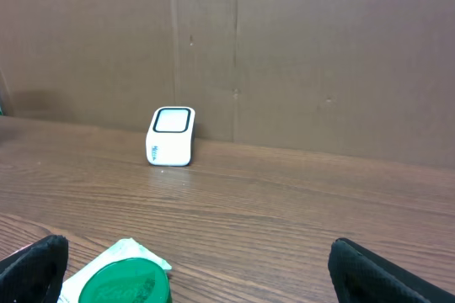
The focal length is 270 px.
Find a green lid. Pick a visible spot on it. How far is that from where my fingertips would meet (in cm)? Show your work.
Where the fingertips would meet: pixel (199, 250), depth: about 9.5 cm
Green lid: pixel (130, 281), depth: about 20.9 cm
Ahead = object depth - fingertip depth = 20.9 - 9.5 = 11.4 cm
Right of the fingertips: about -5.3 cm
Down from the fingertips: about 6.6 cm
Distance = sqrt(ahead^2 + right^2 + down^2) = sqrt(11.4^2 + (-5.3)^2 + 6.6^2) = 14.2 cm
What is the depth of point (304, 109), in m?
0.570
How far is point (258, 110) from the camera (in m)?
0.607
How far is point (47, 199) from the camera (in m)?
0.454
